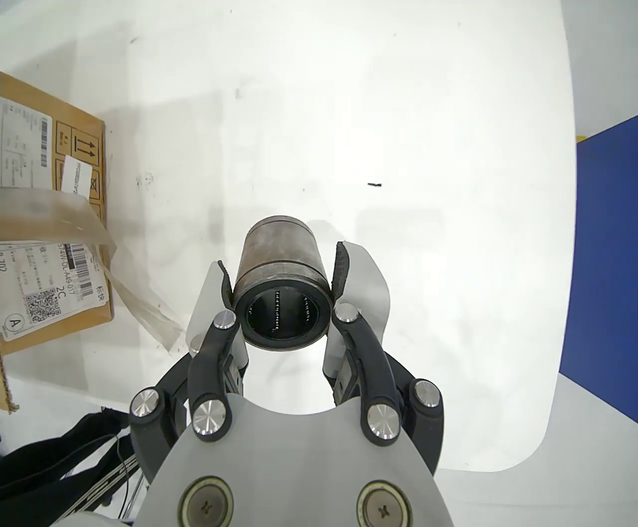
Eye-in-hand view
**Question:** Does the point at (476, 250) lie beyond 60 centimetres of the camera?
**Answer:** Nope.

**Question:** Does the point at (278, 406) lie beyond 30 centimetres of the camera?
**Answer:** Yep.

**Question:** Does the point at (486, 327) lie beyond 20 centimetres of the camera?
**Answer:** Yep.

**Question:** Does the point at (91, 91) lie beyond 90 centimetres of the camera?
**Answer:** Nope.

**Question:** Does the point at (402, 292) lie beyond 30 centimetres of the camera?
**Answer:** Yep.

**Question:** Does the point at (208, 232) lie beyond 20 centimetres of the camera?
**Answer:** Yep.

